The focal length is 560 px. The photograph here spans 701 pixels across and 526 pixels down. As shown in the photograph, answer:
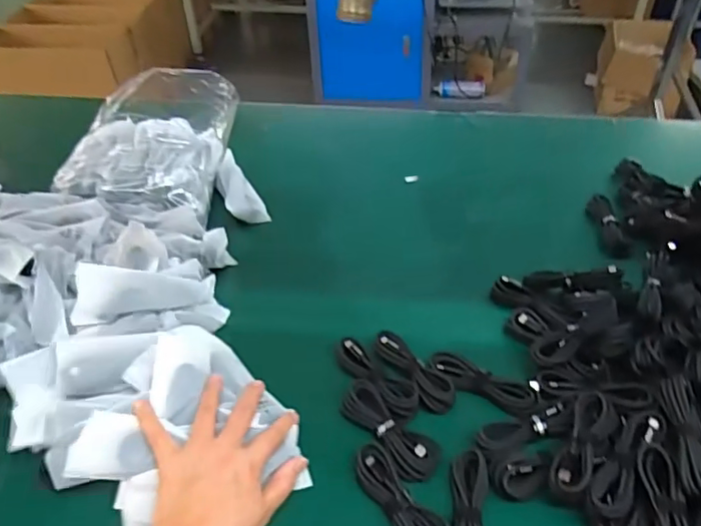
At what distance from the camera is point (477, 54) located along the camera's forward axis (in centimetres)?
235.0

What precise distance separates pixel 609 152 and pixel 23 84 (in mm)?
2117

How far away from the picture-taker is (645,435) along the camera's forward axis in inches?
18.43

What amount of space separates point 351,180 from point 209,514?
0.561 m

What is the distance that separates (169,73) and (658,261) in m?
0.730

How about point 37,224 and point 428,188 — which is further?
point 428,188

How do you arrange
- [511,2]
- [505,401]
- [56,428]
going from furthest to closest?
[511,2] > [505,401] > [56,428]

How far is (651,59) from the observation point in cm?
224.4

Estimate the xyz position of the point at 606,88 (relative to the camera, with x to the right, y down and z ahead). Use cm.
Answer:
(114.9, -78.0, 248.4)

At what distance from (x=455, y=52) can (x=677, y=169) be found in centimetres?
148.6

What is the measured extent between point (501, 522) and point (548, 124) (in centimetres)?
72.5

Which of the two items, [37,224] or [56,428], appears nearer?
[56,428]

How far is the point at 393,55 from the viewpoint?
228.6 centimetres

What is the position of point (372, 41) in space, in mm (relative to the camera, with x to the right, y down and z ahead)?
(90, -879, 2269)

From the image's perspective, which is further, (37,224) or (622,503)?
(37,224)

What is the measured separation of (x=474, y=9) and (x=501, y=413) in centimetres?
215.5

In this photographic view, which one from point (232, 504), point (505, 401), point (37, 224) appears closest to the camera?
point (232, 504)

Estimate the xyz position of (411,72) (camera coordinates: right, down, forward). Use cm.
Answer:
(25.1, -77.3, 230.6)

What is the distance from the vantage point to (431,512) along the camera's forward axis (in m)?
0.452

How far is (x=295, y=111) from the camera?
1.012 meters

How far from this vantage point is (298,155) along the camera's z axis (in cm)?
93.5

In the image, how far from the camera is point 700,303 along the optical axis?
57.3 cm

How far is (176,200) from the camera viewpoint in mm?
739
